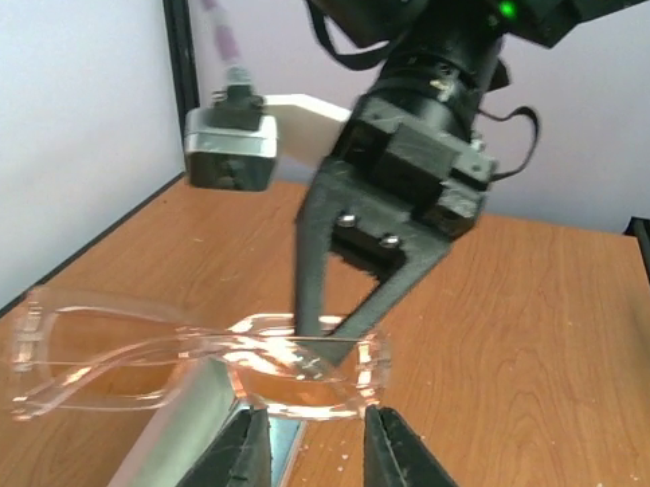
From the lens, the spot at (43, 102) is about sixty-four centimetres away.
Along the camera's viewing axis, the spot at (89, 486) is forty-one centimetres out.
The camera sees the spot at (403, 403) at a depth of forty-nine centimetres.
The spot at (62, 393) sits eighteen centimetres from the camera.
Relative to the camera, the spot at (355, 428) sits at a depth of forty-seven centimetres.
From the viewpoint of this photo, the spot at (310, 48) is eighty-one centimetres away.
The depth at the spot at (578, 122) is seventy-four centimetres.
